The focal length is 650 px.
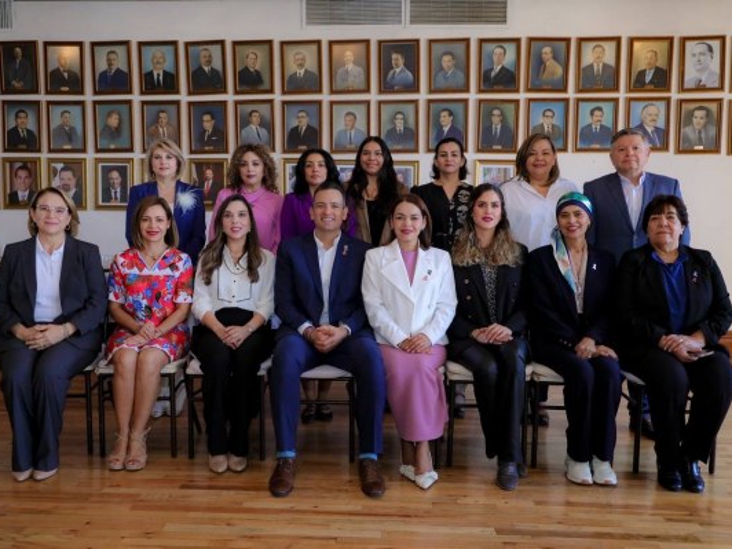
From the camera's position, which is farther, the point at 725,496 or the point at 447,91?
the point at 447,91

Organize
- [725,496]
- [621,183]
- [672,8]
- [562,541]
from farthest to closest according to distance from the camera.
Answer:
[672,8], [621,183], [725,496], [562,541]

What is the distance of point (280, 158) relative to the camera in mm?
5690

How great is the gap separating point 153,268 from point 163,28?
3077 millimetres

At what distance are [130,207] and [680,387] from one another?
3.19m

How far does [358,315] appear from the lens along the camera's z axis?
3.37m

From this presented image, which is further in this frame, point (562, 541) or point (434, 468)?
point (434, 468)

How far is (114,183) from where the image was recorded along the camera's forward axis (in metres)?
5.76

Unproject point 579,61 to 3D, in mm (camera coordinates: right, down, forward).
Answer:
(1792, -1788, 5524)

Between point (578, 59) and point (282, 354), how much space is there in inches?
154

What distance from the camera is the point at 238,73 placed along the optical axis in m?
5.61

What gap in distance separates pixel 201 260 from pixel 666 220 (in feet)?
7.78

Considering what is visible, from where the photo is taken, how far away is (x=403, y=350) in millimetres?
3201

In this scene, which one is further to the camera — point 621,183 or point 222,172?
point 222,172

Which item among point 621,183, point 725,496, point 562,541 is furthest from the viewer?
point 621,183

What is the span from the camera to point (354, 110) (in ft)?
18.5

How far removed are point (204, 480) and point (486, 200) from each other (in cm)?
195

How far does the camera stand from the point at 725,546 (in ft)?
8.31

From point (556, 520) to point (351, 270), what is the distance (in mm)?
1516

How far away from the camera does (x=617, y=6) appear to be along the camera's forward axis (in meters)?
5.48

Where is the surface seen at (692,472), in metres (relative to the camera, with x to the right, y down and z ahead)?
(1.52, 0.92, 3.07)

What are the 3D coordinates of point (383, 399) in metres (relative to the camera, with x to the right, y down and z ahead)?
(0.08, 0.59, 3.09)

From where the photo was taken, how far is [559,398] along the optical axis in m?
4.56
